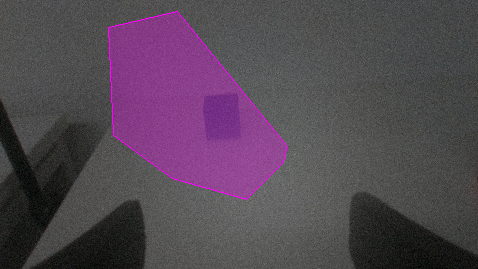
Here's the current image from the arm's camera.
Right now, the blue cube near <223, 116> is 36.0 cm from the gripper tips.
